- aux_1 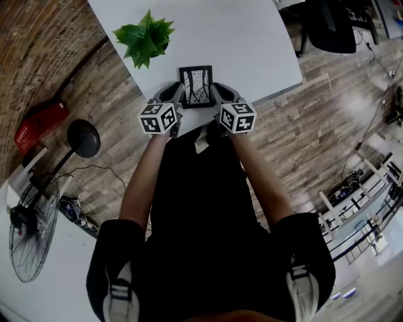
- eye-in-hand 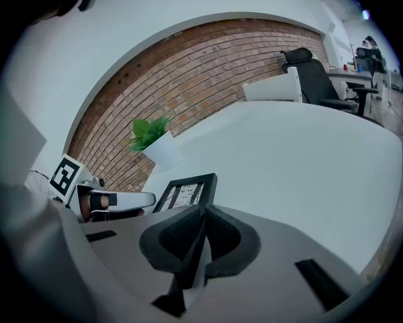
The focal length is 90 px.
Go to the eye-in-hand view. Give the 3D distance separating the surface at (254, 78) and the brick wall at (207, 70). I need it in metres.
0.391 metres
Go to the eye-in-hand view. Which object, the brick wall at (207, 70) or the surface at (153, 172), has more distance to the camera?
the brick wall at (207, 70)
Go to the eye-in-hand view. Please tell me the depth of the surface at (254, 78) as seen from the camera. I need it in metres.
0.592 metres
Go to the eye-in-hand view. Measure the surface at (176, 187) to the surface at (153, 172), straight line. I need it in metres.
0.239 metres
